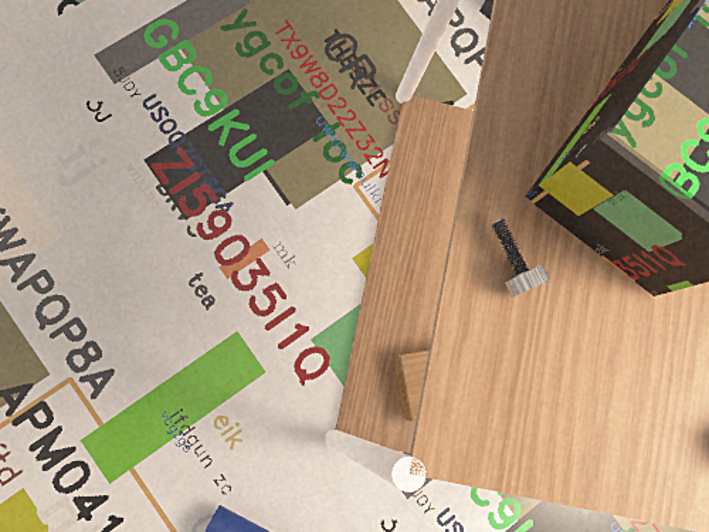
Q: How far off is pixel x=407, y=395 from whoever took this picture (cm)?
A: 55.3
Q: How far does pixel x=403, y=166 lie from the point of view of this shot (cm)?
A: 60.1
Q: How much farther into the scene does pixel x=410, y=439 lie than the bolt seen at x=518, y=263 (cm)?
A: 28.3
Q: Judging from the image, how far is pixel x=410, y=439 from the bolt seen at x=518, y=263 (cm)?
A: 30.6
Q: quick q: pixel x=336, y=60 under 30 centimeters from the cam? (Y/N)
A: N
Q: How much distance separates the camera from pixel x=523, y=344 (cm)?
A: 29.6
